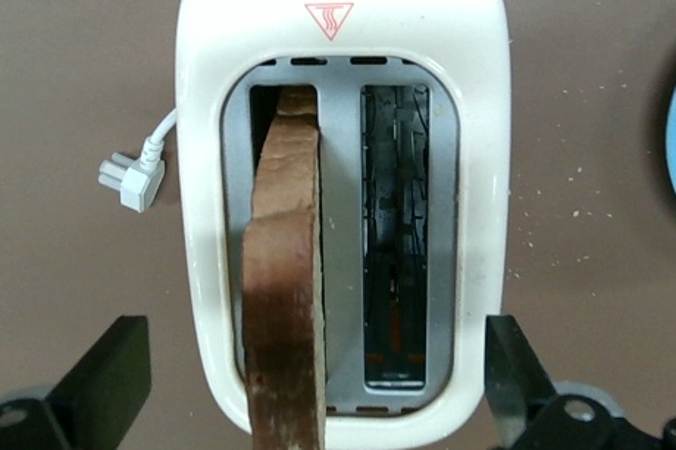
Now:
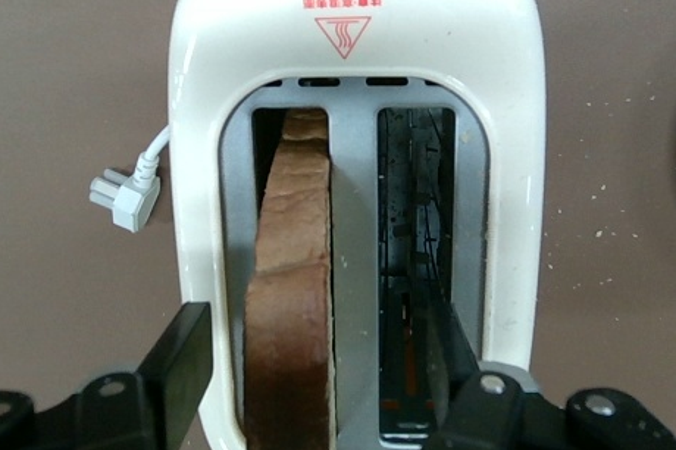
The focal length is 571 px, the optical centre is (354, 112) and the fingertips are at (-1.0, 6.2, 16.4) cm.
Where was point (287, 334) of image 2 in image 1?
[278, 264]
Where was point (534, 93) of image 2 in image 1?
[499, 71]
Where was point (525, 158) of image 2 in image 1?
[491, 127]
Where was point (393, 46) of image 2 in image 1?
[373, 29]
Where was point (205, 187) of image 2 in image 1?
[207, 155]
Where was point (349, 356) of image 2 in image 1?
[337, 309]
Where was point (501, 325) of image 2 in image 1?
[472, 279]
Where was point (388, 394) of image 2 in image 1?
[374, 349]
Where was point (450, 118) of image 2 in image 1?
[427, 97]
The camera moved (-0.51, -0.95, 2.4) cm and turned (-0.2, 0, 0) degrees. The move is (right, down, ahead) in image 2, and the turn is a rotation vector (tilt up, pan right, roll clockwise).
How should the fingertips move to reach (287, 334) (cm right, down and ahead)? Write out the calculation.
Match in image 1: (278, 264)
Lens distortion: small
Corrected for the turn = (278, 264) rotated by (0.2, 0, 0) degrees = (278, 262)
Shift in y = 262 - 334 = -72 px
Pixels from centre = 262 - 112 = 150 px
Depth = (focal length · move down - pixels from centre · move ahead) / shift = (571 · (-0.95) - 150 · 2.4) / (-72) = (-542.45 - 360) / (-72) = -902.45 / (-72) = 12.5 cm
Right of the camera = (x - centre x) · depth / focal length = (287 - 354) · 12.5 / 571 = -1.5 cm
Down from the camera = (y - centre y) · depth / focal length = (334 - 112) · 12.5 / 571 = 4.9 cm
From the fingertips = (right, down, depth) - fingertips = (-1.5, 4.9, 12.5) - (-1.0, 6.2, 16.4) = (-0.5, -1.3, -3.9) cm
If I closed now, would that point be between the fingertips? maybe
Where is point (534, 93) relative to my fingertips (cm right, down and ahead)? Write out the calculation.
Match in image 1: (499, 71)
Lens distortion: small
Corrected for the turn = (499, 71) rotated by (0.2, 0, 0) degrees = (499, 69)
Shift in x = 499 - 534 = -35 px
Pixels from centre = 499 - 354 = 145 px
Depth = (focal length · move right - pixels from centre · move ahead) / shift = (571 · (-0.51) - 145 · 2.4) / (-35) = (-291.21 - 348) / (-35) = -639.21 / (-35) = 18.3 cm
Right of the camera = (x - centre x) · depth / focal length = (534 - 354) · 18.3 / 571 = 5.8 cm
Down from the camera = (y - centre y) · depth / focal length = (93 - 112) · 18.3 / 571 = -0.6 cm
From the fingertips = (right, down, depth) - fingertips = (5.8, -0.6, 18.3) - (-1.0, 6.2, 16.4) = (6.8, -6.8, 1.9) cm
If I closed now, would that point be between the fingertips? no
